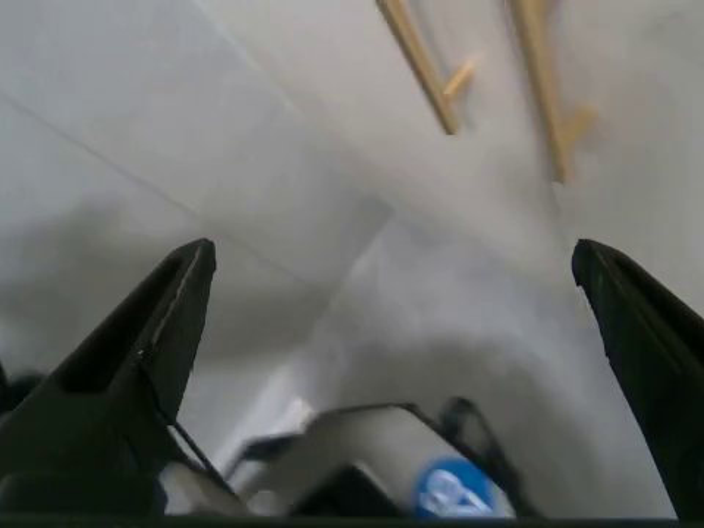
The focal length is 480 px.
Tell me the distance between the camera and the spot at (0,163). Give it in meters. Format: JSON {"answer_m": 0.520}
Tell me the distance between the camera and the spot at (295,254). Give it in meters. Format: JSON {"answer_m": 0.868}
Tell me the distance between the camera and the spot at (79,263). Give it in meters. Format: JSON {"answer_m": 0.631}
Tell me the distance between the camera and the spot at (470,299). Give it in meters. Format: JSON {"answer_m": 0.864}
Tell me the distance between the camera and the spot at (77,236). Give it in meters. Format: JSON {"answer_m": 0.612}
Tell me the distance between the camera and the spot at (150,77). Give it in meters. Format: JSON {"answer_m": 0.566}
Find the distance between the spot at (97,299) and the camera. Give it in meters. Format: JSON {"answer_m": 0.675}
dist the spot at (77,236) to the spot at (0,163)? Give it in meters. Format: JSON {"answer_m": 0.122}
